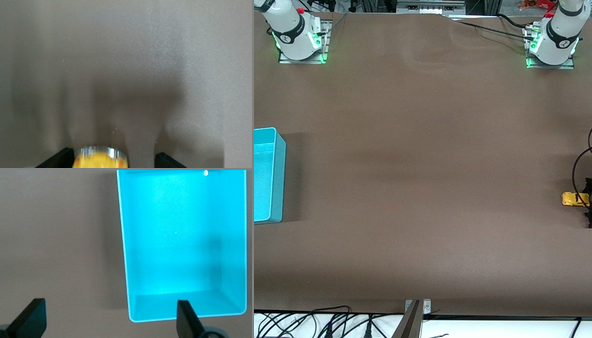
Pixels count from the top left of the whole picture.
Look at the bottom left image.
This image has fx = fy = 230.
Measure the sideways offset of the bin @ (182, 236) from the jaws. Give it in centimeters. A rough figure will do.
right by 14 cm
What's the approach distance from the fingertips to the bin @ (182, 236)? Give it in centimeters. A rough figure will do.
36 cm
